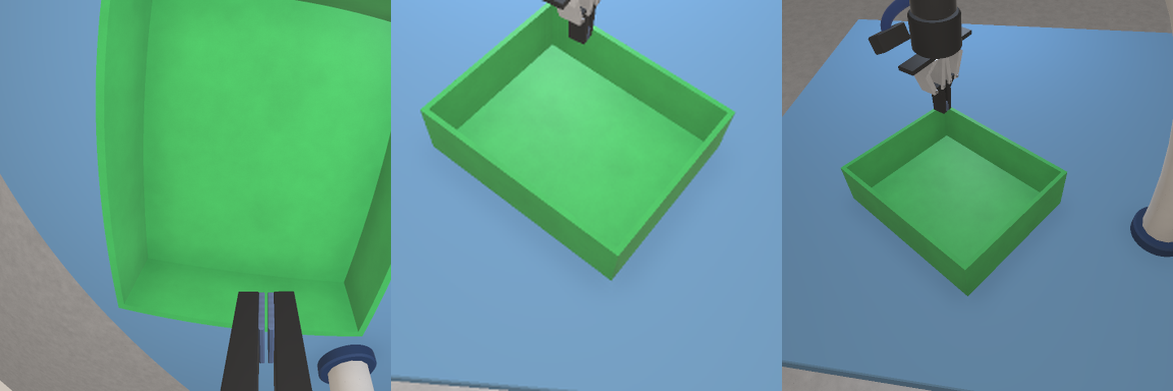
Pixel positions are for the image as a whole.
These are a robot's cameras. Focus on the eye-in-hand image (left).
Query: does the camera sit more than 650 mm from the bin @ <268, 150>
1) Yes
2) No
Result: 2)
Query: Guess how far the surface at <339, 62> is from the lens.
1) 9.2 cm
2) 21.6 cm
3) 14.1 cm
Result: 2)
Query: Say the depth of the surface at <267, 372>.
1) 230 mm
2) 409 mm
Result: 2)
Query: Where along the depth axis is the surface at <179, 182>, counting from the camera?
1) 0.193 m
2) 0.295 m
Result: 2)
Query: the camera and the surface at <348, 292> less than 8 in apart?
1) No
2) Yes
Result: 1)
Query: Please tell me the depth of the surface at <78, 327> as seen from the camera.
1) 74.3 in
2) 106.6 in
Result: 1)
